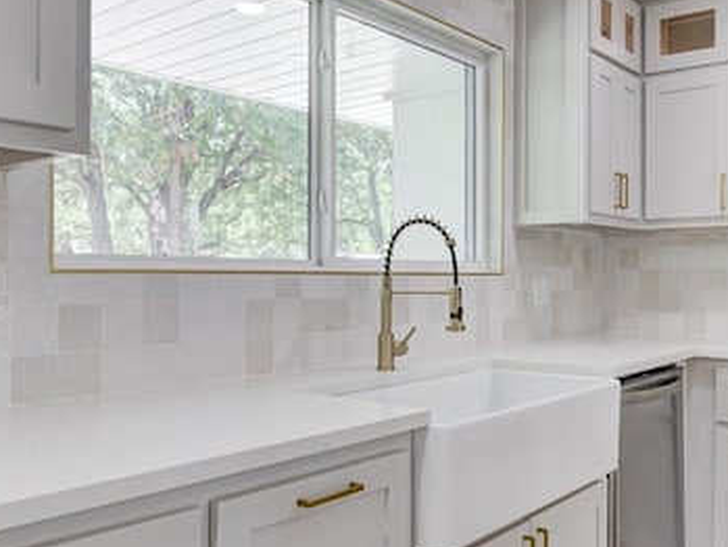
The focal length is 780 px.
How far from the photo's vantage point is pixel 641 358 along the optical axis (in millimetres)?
2534

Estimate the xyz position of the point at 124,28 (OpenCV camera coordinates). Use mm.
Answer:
(-565, -577, 1858)

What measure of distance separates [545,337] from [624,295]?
638 millimetres

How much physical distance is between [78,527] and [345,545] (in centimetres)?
54

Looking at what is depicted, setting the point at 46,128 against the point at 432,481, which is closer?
the point at 46,128

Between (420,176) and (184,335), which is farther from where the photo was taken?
(420,176)

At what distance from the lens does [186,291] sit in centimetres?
188

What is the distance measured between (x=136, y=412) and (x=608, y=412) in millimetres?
1255

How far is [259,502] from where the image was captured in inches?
47.3

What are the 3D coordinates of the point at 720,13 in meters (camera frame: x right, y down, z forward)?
(1.44, -1.05, 3.14)

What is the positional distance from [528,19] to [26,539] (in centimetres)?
273

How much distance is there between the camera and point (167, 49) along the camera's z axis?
1958 mm

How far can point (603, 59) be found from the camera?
9.99 feet

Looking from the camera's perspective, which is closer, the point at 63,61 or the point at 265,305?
the point at 63,61

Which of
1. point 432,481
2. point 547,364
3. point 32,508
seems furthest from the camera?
point 547,364

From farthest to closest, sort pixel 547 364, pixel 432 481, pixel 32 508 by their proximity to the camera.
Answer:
pixel 547 364 → pixel 432 481 → pixel 32 508

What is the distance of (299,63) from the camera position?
2.29 m

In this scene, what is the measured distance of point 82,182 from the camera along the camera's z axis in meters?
1.74

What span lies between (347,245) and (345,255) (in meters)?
0.04

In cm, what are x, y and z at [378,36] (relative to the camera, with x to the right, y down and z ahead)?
(5, -79, 262)

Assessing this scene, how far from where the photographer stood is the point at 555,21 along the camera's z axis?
301cm

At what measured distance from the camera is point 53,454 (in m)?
1.13

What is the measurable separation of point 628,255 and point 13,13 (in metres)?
3.04
